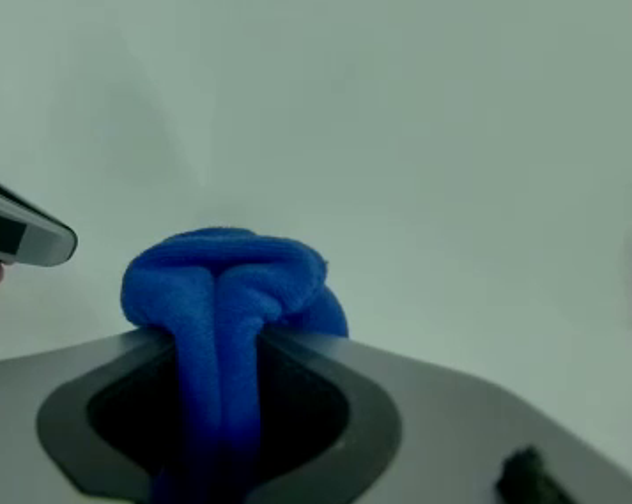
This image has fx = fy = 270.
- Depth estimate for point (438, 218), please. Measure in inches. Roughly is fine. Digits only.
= 19
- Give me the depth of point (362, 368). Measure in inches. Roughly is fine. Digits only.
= 3
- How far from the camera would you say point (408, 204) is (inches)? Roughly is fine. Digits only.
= 19
